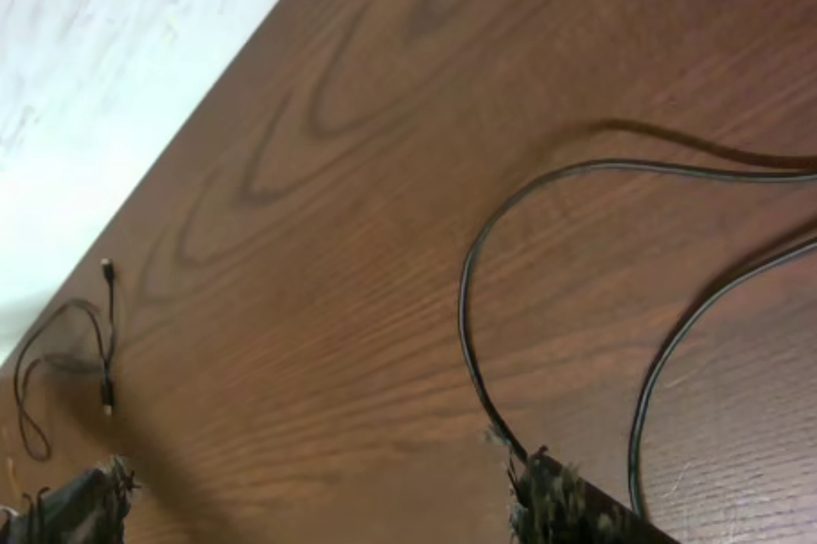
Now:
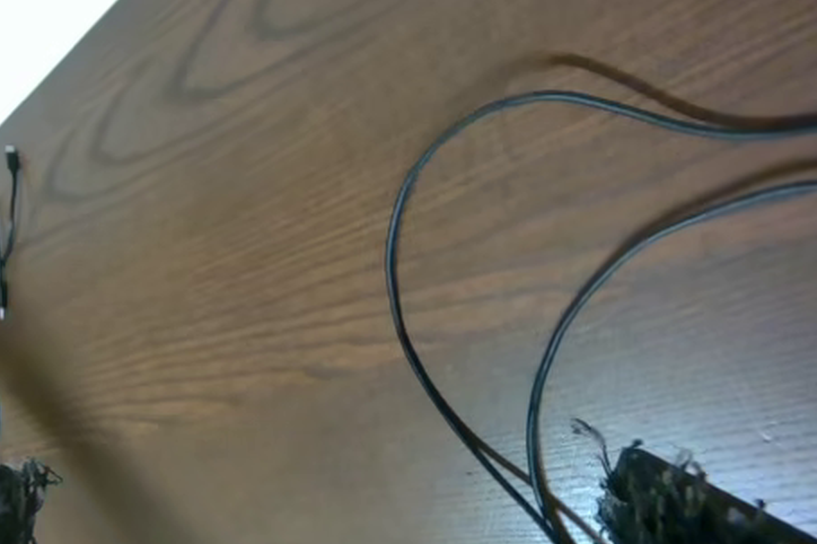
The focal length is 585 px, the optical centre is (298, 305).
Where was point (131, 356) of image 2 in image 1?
[230, 442]
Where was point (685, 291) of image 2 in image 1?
[774, 337]
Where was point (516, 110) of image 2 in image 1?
[565, 177]
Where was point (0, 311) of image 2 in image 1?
[108, 409]
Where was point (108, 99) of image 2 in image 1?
[186, 209]
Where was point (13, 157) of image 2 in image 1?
[108, 268]
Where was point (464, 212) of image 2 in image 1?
[530, 279]
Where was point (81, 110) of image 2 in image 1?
[163, 221]
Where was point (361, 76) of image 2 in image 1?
[412, 163]
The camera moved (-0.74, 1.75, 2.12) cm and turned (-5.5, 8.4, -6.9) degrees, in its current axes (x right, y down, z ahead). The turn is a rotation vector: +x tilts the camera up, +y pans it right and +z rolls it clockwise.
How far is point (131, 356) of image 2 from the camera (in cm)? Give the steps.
Match in image 1: (230, 442)
Lens distortion: small
Without the rotation = (230, 442) rotated by (5.5, -8.4, 6.9) degrees = (130, 373)
Parallax in y = 373 - 356 = 17 px
Pixels from centre = 373 - 305 = 68 px
Depth = (focal length × move down - pixels from centre × move ahead) / parallax = (585 × 1.75 - 68 × 2.12) / 17 = (1023.75 - 144.16) / 17 = 879.59 / 17 = 51.7 cm
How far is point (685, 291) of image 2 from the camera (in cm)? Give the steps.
Match in image 1: (774, 337)
Lens distortion: small
Without the rotation = (774, 337) rotated by (5.5, -8.4, 6.9) degrees = (641, 327)
Parallax in x = 641 - 685 = -44 px
Pixels from centre = 641 - 298 = 343 px
Depth = (focal length × move right - pixels from centre × move ahead) / parallax = (585 × (-0.74) - 343 × 2.12) / (-44) = (-432.9 - 727.16) / (-44) = -1160.06 / (-44) = 26.4 cm
